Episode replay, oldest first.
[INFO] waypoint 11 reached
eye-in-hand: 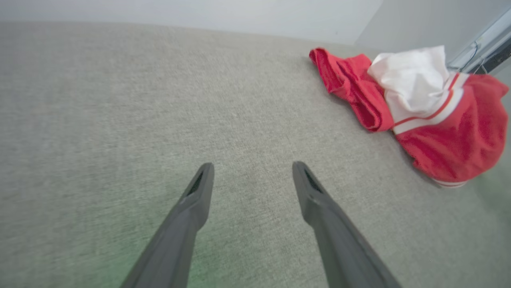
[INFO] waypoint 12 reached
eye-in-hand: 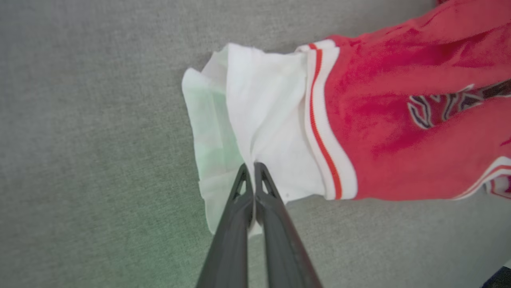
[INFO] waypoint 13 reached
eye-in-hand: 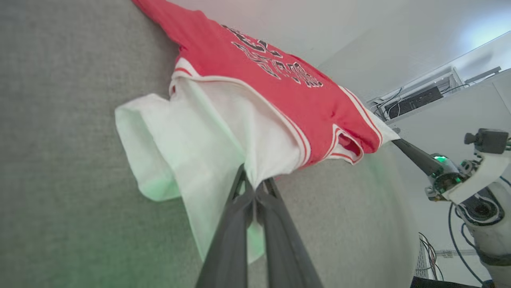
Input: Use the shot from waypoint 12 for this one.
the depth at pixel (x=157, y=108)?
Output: 5.0 inches
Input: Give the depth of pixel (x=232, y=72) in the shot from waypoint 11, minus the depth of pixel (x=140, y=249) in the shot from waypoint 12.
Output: 4.2 inches
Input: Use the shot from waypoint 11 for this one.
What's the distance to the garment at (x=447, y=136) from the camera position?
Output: 7.5 inches
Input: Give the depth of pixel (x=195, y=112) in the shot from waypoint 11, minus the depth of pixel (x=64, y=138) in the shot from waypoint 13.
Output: 2.4 inches
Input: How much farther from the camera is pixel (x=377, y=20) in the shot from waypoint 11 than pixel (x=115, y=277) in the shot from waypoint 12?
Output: 22.3 inches
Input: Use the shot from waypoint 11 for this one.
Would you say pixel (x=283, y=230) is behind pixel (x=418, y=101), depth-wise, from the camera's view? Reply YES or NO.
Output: NO
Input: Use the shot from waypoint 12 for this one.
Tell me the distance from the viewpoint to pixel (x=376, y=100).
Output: 5.4 inches
